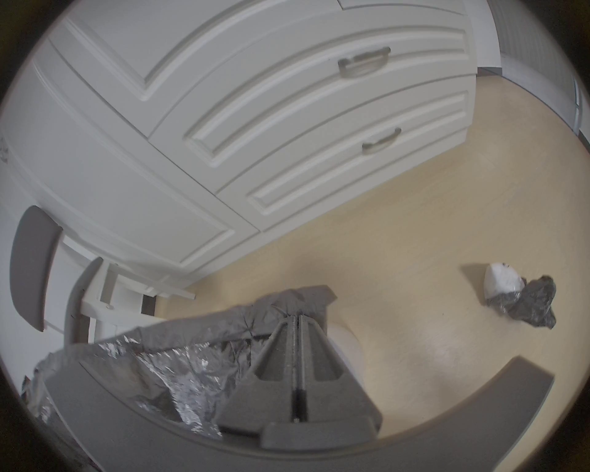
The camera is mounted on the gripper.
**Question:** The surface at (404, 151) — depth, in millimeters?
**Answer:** Its depth is about 345 millimetres.

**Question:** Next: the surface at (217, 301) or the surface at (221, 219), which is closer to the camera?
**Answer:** Looks like the surface at (221, 219).

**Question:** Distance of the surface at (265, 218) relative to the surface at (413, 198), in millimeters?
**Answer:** Somewhere around 420 millimetres.

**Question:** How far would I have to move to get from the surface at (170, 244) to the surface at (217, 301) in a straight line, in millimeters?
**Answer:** The distance is about 273 millimetres.

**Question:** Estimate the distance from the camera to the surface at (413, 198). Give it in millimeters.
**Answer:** Looks like 374 millimetres.

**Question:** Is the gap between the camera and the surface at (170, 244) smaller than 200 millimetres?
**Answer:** no

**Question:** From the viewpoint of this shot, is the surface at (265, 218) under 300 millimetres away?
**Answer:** no

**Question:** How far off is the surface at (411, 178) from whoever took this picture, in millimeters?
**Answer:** The depth is 401 millimetres.

